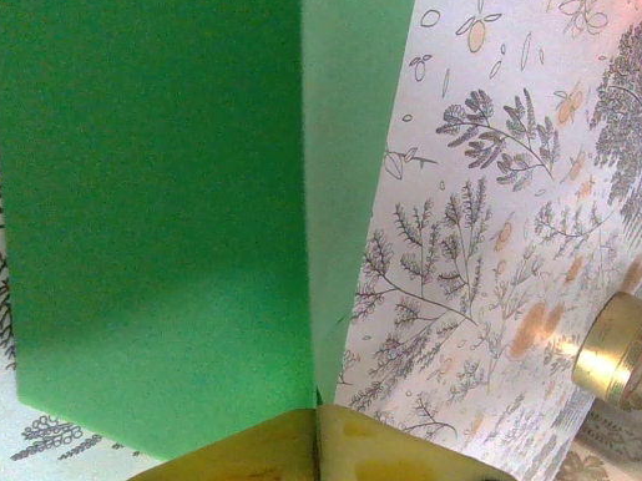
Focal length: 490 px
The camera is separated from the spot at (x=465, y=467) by 66 millimeters.
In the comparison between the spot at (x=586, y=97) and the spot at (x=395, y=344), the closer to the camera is the spot at (x=395, y=344).
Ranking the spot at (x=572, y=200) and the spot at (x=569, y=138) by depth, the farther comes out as the spot at (x=572, y=200).
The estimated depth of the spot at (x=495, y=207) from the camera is 209 millimeters.
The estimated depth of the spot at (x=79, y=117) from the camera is 81 millimeters.
